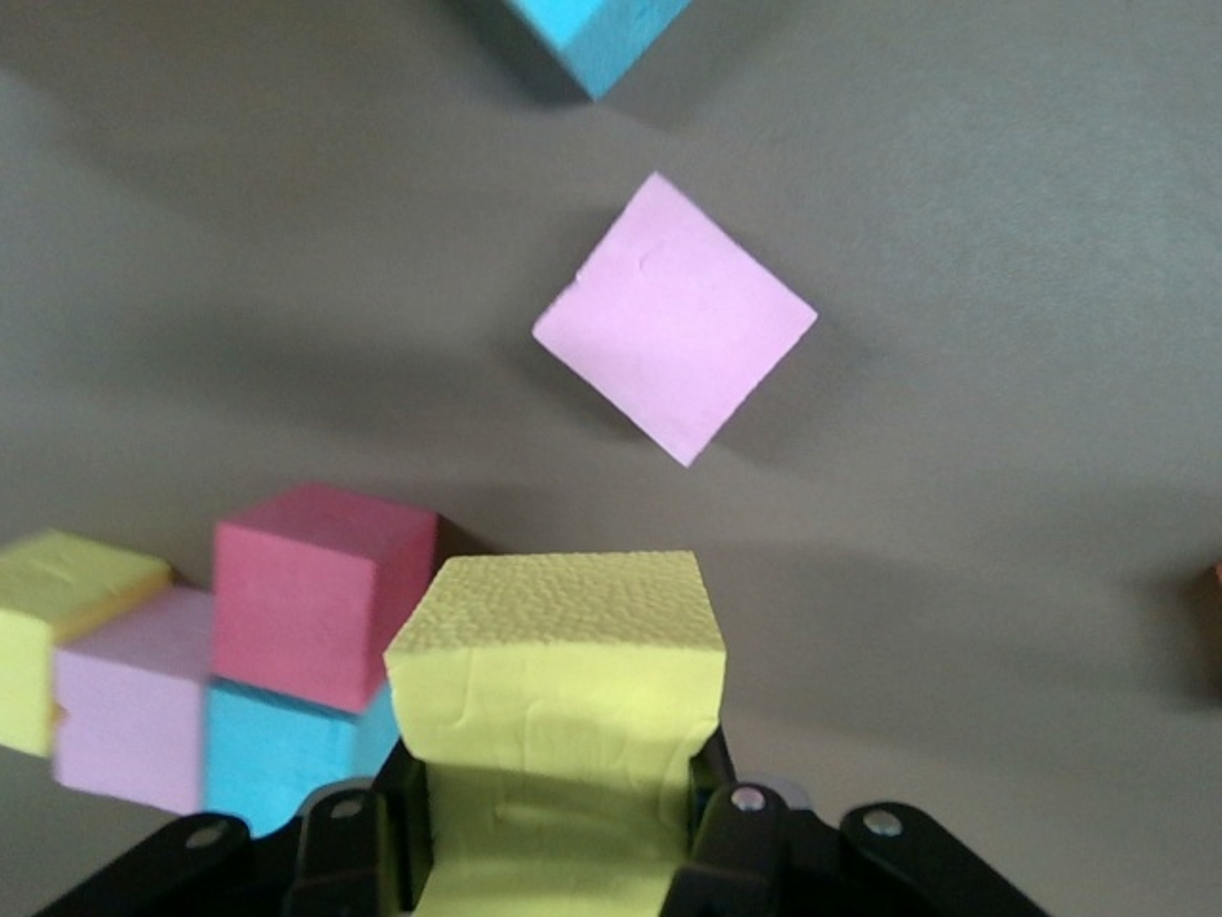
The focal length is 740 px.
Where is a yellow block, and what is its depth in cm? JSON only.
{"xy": [558, 679], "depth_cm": 12.3}
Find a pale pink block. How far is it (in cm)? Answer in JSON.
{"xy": [673, 323], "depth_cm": 21.7}
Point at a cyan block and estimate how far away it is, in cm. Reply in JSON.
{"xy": [277, 746], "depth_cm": 27.1}
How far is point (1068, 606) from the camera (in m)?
0.276
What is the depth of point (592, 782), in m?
0.127
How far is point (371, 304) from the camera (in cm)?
28.8
